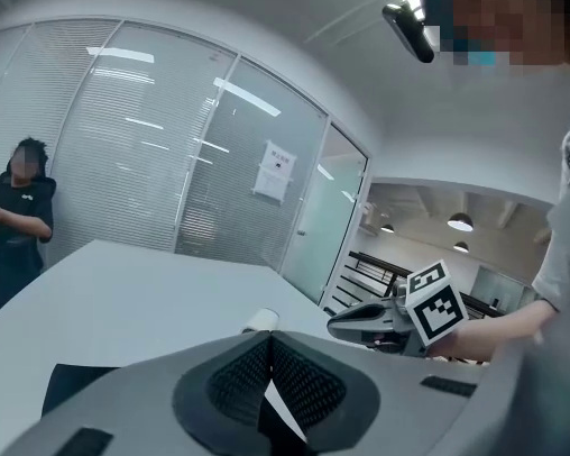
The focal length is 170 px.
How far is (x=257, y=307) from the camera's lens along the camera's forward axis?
0.531 m

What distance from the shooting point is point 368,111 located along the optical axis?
199.5 cm

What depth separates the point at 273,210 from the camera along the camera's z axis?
1520mm

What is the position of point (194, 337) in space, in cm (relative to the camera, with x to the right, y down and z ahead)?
(-20.3, 24.4, 30.4)

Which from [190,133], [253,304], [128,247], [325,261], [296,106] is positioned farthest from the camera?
[325,261]

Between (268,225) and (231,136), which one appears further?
(268,225)

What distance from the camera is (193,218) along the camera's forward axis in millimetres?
1170

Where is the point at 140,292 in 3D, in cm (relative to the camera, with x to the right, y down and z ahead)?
(-41.6, 17.8, 37.2)

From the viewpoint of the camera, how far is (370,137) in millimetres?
2083

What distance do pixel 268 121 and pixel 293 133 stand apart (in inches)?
10.11

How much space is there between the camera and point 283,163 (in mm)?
1488

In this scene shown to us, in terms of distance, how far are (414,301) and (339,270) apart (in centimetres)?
212.3

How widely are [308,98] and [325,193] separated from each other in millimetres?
1010

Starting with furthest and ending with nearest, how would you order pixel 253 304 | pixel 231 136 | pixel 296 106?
pixel 296 106 → pixel 231 136 → pixel 253 304

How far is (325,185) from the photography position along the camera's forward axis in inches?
74.69

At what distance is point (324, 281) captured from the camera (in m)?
2.184

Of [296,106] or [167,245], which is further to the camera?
[296,106]

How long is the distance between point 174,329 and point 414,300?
45.3cm

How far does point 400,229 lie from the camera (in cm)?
349.3

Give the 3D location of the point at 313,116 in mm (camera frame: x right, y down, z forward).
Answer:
(292, -1119, 1564)

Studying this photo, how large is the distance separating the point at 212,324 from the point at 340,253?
2.009 metres

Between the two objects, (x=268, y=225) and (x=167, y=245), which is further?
(x=268, y=225)

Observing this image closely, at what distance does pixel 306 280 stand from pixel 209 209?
1.438 metres
